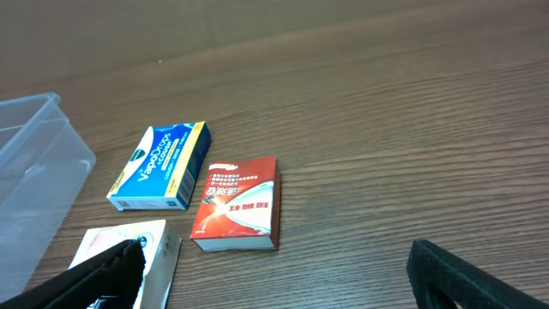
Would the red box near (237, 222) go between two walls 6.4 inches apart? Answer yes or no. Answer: yes
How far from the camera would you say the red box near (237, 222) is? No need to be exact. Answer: Approximately 24 centimetres.
